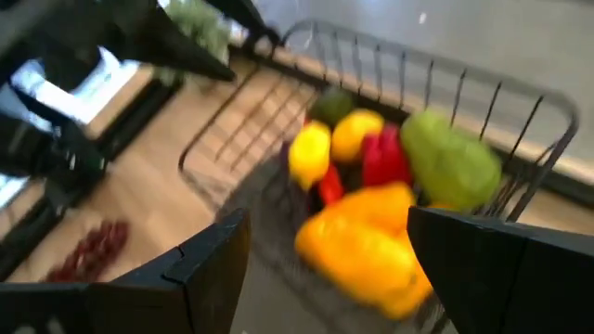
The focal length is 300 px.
1. How wide should I open the fingers to get around the green fruit at (x=332, y=106) in centimetres?
4.6 centimeters.
2. How wide is the red pepper at (x=386, y=168), for grasping purposes in centimetres?
4.1 centimeters.
